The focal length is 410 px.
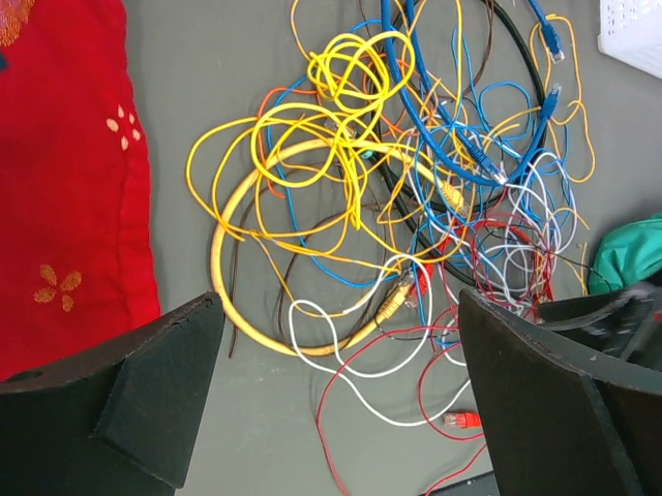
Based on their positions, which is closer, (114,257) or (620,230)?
(114,257)

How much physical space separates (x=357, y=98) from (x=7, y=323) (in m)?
0.258

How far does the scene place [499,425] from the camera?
110 millimetres

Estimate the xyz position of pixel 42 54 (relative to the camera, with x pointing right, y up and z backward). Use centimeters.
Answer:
(-12.2, 8.1, -16.6)

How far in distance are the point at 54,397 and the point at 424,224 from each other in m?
0.306

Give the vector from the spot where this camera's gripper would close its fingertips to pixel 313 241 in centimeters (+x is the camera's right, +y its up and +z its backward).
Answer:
(-1.8, 2.5, -15.1)

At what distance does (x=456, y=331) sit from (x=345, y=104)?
0.222 meters

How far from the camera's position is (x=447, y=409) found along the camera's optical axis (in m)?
0.365

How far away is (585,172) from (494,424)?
480mm

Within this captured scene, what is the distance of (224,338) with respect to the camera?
0.268 m

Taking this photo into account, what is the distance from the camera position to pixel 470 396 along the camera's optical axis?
1.246 feet

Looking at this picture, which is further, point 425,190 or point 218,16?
point 425,190

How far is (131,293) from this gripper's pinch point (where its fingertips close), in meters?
0.140

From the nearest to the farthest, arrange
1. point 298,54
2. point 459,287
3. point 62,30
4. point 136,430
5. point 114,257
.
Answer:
point 136,430 → point 62,30 → point 114,257 → point 298,54 → point 459,287

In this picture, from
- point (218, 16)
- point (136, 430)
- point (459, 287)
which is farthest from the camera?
point (459, 287)

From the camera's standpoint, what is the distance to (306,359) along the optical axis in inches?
11.40

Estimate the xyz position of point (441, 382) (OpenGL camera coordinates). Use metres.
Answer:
(0.094, -0.121, -0.362)

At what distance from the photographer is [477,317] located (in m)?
0.128

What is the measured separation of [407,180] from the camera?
0.338 meters

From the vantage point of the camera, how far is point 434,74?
1.210 feet

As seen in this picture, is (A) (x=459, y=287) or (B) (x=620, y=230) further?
(B) (x=620, y=230)

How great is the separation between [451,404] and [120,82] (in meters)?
0.355

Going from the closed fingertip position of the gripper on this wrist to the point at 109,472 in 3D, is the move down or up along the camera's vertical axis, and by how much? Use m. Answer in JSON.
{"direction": "down", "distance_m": 0.024}

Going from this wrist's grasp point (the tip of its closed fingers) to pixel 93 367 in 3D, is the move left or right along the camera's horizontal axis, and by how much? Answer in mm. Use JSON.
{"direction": "left", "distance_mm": 49}

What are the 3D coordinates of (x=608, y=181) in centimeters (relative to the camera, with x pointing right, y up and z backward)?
(35.1, 8.7, -51.5)

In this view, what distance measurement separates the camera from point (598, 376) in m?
0.071

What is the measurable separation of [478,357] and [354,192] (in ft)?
0.612
